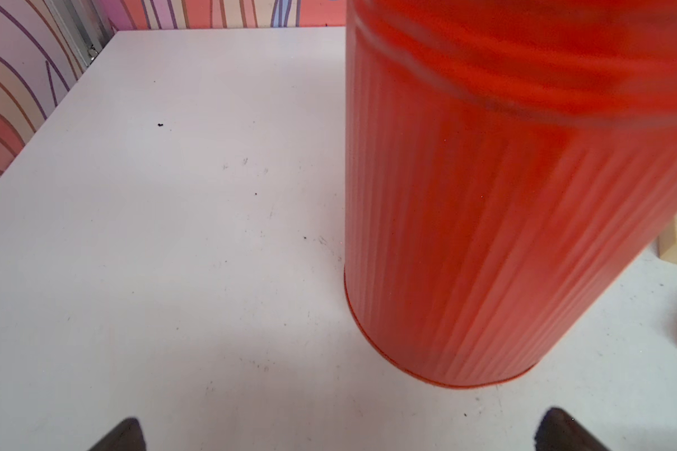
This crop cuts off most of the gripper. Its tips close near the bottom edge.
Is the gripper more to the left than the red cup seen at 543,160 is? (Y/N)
Y

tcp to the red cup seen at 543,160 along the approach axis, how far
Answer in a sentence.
Only counting the approach direction, the red cup seen at 543,160 is forward of the fingertip plane by 0.005 meters.

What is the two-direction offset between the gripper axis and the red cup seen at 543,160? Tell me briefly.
Shift 0.040 meters right and 0.067 meters up.

